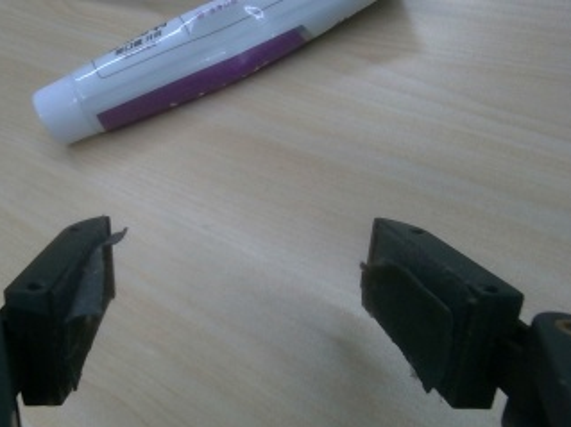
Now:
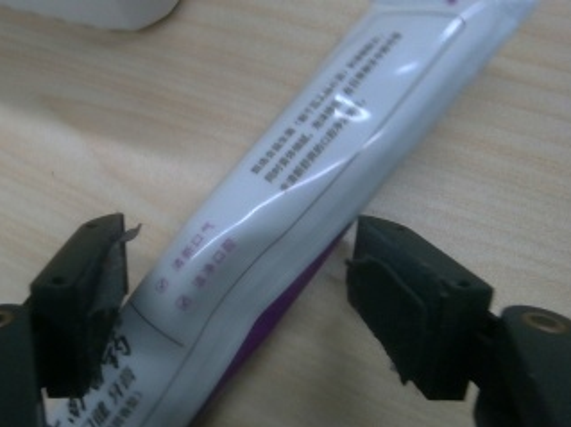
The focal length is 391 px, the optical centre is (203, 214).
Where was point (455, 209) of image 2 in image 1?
[375, 38]
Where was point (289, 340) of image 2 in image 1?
[261, 98]
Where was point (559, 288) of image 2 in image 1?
[436, 71]
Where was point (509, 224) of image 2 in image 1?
[408, 43]
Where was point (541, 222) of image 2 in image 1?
[428, 42]
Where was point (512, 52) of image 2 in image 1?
out of view
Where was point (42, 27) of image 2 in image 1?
out of view
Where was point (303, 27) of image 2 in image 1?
out of view
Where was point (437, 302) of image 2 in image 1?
on the gripper
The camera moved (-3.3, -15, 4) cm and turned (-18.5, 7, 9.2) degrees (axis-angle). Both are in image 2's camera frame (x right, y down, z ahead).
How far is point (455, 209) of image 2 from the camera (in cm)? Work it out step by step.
Match in image 1: (375, 38)
Lens distortion: small
Corrected for the turn = (375, 38) rotated by (18.5, -7, -9.2) degrees = (308, -162)
Shift in y = -162 - 209 = -371 px
Pixels from centre = -162 - 214 = -376 px
Depth = (focal length * move down - pixels from centre * move ahead) / shift = (391 * (-15) - (-376) * 4) / (-371) = (-5865 - (-1504)) / (-371) = -4361 / (-371) = 11.8 cm
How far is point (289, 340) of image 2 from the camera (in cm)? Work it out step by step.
Match in image 1: (261, 98)
Lens distortion: small
Corrected for the turn = (261, 98) rotated by (18.5, -7, -9.2) degrees = (185, -63)
Shift in y = -63 - 340 = -403 px
Pixels from centre = -63 - 214 = -277 px
Depth = (focal length * move down - pixels from centre * move ahead) / shift = (391 * (-15) - (-277) * 4) / (-403) = (-5865 - (-1108)) / (-403) = -4757 / (-403) = 11.8 cm
